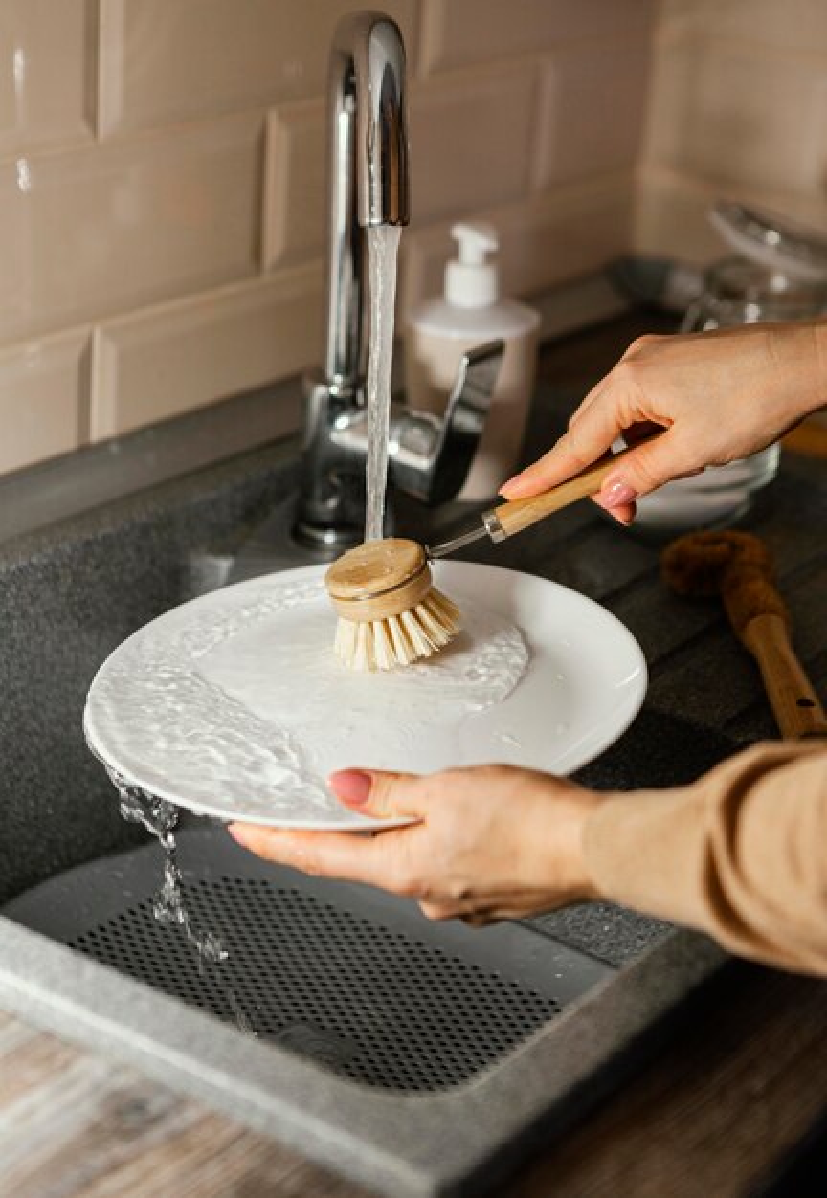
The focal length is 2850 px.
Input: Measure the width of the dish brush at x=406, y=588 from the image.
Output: 0.05 m
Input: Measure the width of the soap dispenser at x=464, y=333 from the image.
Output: 0.08 m
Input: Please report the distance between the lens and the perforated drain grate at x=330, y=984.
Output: 1.42 m
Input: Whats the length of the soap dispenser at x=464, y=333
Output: 0.16 m
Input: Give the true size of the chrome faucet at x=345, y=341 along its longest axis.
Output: 0.28 m
